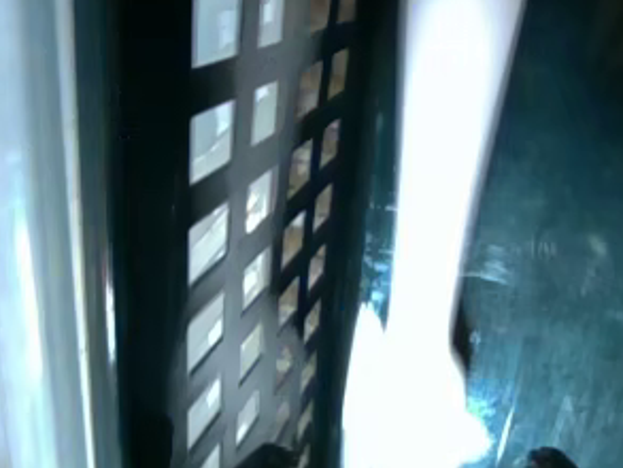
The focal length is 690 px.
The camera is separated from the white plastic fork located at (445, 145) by 133 millimetres.
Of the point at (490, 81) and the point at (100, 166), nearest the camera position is the point at (100, 166).
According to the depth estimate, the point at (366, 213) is 142 millimetres from the camera.
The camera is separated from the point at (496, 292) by 144 millimetres.
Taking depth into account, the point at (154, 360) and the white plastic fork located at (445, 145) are 77 millimetres apart.
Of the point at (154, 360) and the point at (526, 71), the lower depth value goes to the point at (154, 360).
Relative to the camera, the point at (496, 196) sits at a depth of 137 millimetres.
